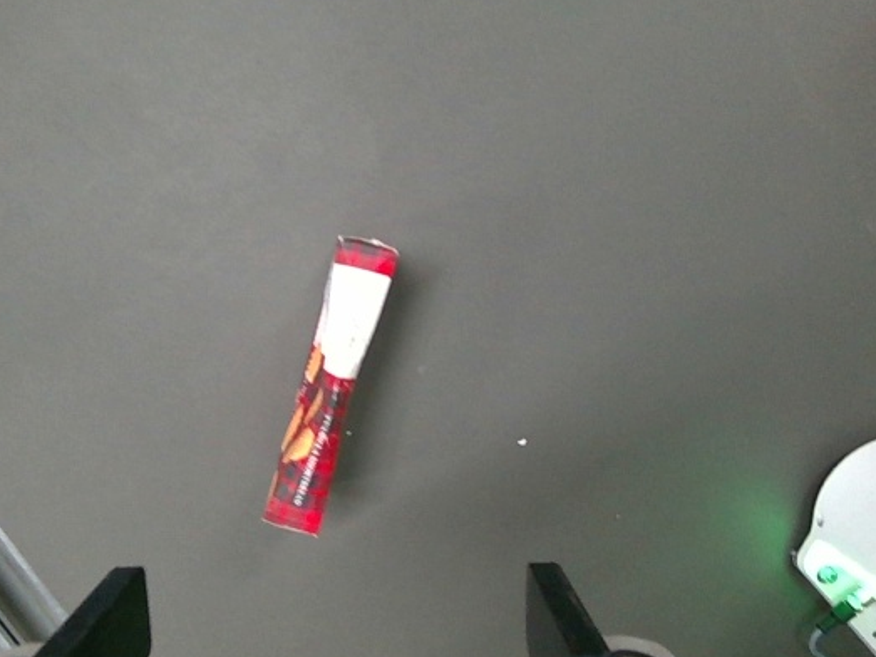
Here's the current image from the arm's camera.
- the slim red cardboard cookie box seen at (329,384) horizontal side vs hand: Left
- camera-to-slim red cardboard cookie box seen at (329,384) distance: 44 cm
